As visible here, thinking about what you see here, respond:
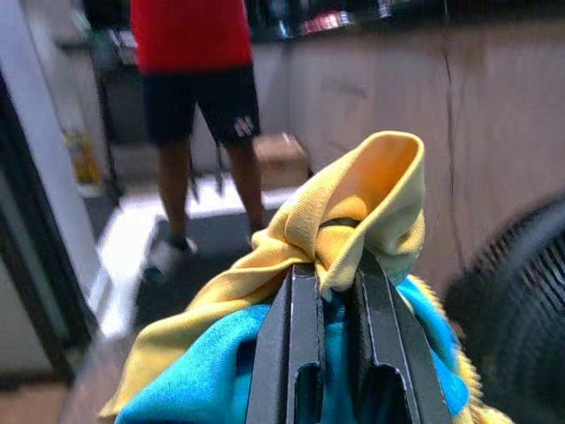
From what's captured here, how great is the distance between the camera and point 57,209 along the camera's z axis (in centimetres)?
92.0

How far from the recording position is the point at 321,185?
9.5 centimetres

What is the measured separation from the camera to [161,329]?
0.115 meters

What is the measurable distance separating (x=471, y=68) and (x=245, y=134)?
0.662 m

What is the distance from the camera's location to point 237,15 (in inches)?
41.11

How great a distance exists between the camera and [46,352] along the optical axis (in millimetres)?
863

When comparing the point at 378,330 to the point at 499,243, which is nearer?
the point at 378,330

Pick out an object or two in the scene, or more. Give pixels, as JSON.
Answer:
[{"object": "person", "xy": [193, 79]}]

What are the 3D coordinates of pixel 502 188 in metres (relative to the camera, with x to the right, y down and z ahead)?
(0.451, -0.051, 0.749)

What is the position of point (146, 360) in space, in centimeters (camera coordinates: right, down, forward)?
(-4.4, 4.7, 11.5)

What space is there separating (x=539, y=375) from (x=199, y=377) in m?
0.341

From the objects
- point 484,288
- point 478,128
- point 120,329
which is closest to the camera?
point 484,288

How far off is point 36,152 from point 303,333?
998 millimetres

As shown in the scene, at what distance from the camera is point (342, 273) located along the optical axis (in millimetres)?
86

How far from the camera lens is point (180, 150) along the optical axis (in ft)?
3.860

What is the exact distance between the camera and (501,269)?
317 mm

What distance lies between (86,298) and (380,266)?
43.62 inches

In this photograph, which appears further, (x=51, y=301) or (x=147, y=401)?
(x=51, y=301)
